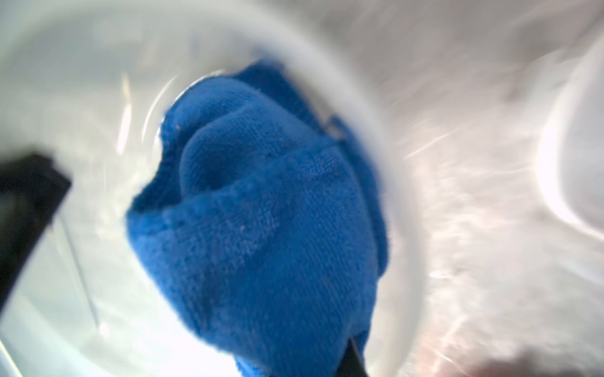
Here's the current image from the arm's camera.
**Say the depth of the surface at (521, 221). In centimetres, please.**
The depth is 15.6 centimetres.

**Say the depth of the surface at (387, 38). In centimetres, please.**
The depth is 12.5 centimetres.

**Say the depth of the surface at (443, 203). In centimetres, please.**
The depth is 15.7 centimetres.

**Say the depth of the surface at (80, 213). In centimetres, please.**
The depth is 19.3 centimetres.

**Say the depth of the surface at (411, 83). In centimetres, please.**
The depth is 13.2 centimetres.

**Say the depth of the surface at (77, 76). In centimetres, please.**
The depth is 15.0 centimetres.

